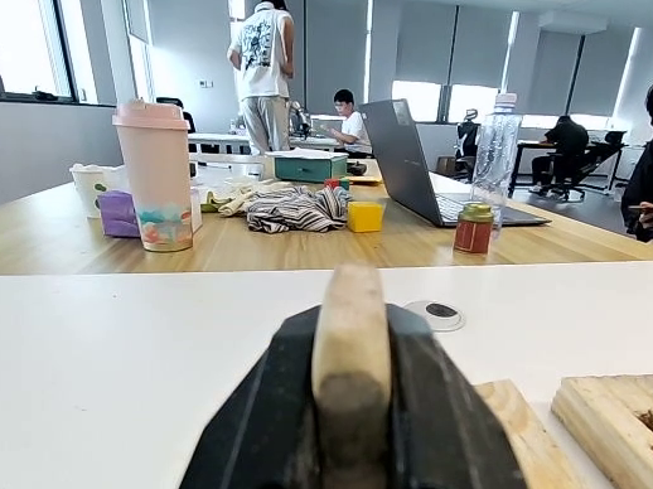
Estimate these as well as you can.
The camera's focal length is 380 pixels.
In camera coordinates, the tan wooden desk @ (46, 237) has a depth of 18.3 inches.
The z-distance from the camera to the yellow block @ (366, 217) is 21.2 inches.
From the viewpoint of this photo, the red jar @ (474, 227) is 17.9 inches away.
The black-and-white striped cloth @ (296, 209) and the pink cup @ (156, 173) differ in depth, and the closer of them is the pink cup.
Looking at the spot at pixel (324, 334) and the spot at pixel (81, 187), the one further back is the spot at pixel (81, 187).
The camera sees the spot at pixel (310, 165) at a depth of 32.1 inches.
